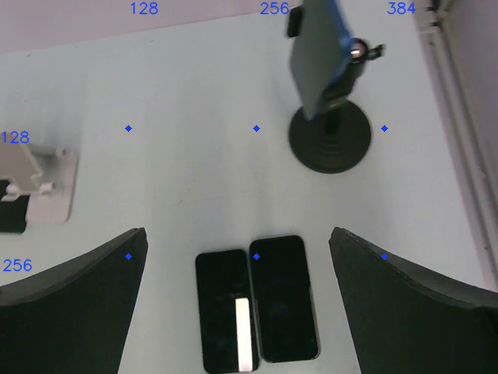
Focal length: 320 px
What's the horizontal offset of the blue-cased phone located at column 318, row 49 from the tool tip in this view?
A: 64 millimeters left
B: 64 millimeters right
B
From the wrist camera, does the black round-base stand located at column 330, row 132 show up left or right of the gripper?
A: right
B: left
A
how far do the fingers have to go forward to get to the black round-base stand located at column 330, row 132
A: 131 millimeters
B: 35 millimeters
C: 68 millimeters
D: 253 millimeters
D
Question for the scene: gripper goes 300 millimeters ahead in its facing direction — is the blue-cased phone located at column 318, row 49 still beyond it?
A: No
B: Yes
A
